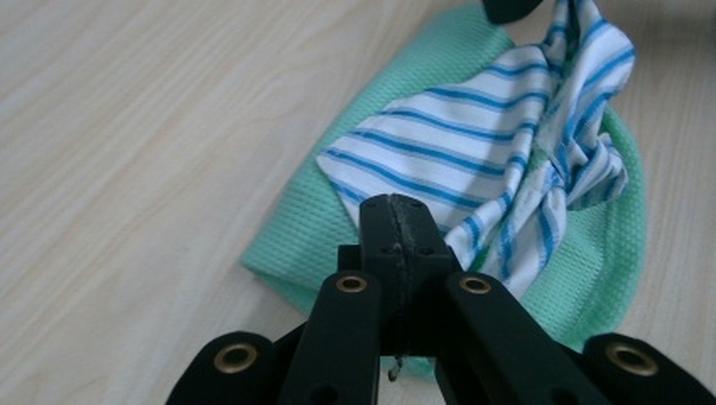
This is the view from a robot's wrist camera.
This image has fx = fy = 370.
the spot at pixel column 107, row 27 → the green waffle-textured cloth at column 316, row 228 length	18.0 cm
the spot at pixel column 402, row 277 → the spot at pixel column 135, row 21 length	22.4 cm
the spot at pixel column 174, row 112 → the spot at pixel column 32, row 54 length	8.9 cm
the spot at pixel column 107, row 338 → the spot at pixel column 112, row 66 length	14.0 cm
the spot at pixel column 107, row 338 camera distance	13.8 cm
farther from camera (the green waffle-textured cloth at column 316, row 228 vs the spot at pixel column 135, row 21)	the spot at pixel column 135, row 21
